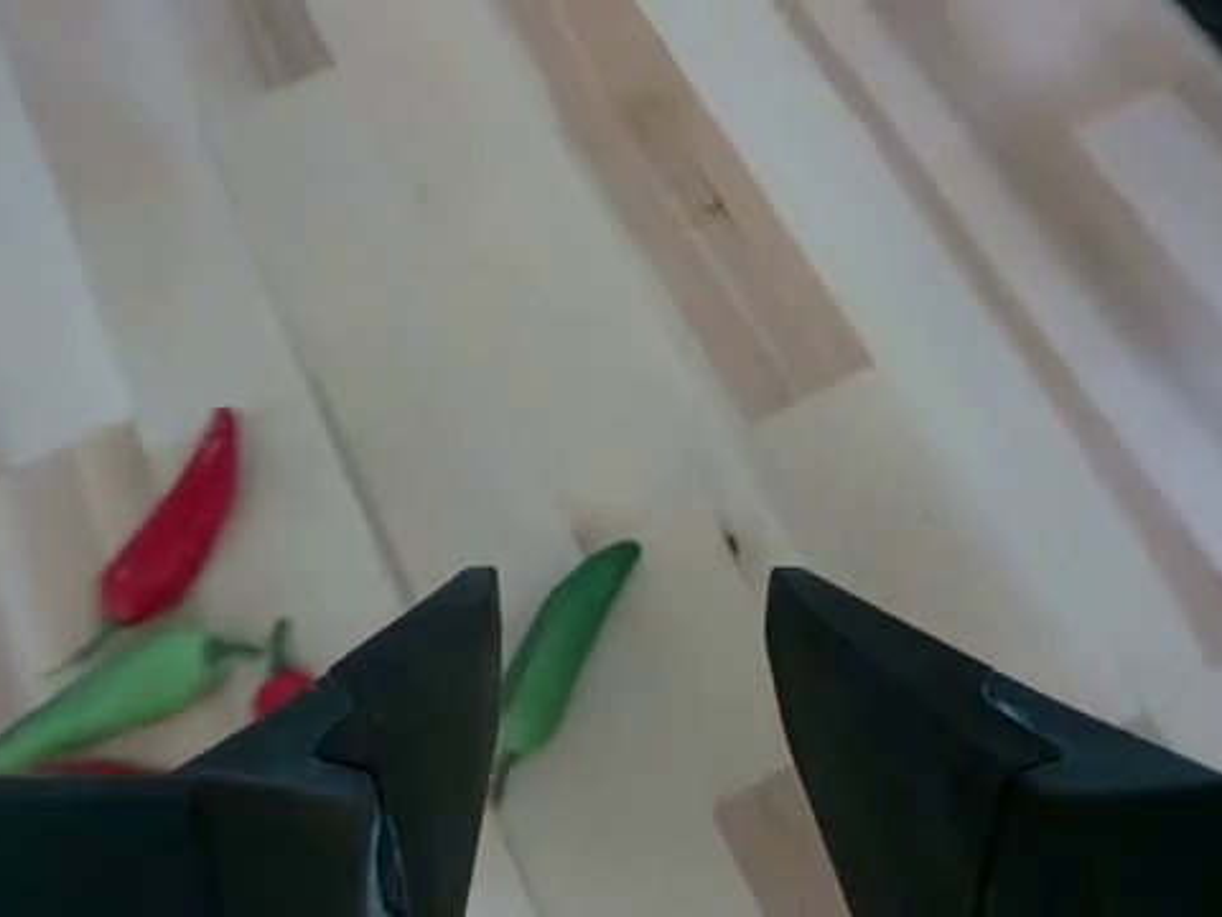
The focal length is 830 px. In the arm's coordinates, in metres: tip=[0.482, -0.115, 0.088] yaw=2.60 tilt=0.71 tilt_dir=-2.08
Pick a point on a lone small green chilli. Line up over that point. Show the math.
Lone small green chilli: pixel (561, 653)
Going straight down, the gripper lands at: (615, 681)
Error right in the image ~ -0.012 m
Error up in the image ~ 0.004 m
Image right, in the arm's axes = (cos(yaw), sin(yaw)) = (cos(2.60), sin(2.60)) = (-0.857, 0.516)
Image up, in the arm's axes = (-sin(yaw), cos(yaw)) = (-0.516, -0.857)
Move = error right * image right + error up * image up = -0.012 * (-0.857, 0.516) + 0.004 * (-0.516, -0.857) = (0.008, -0.010) m
Goal = tip + move = (0.482, -0.115) + (0.008, -0.010) = (0.490, -0.125) m
Distance to move = sqrt(0.008**2 + (-0.010)**2) = 0.013 m
Lined up before moving (within 0.02 m)? 0.013 < 0.02, so yes
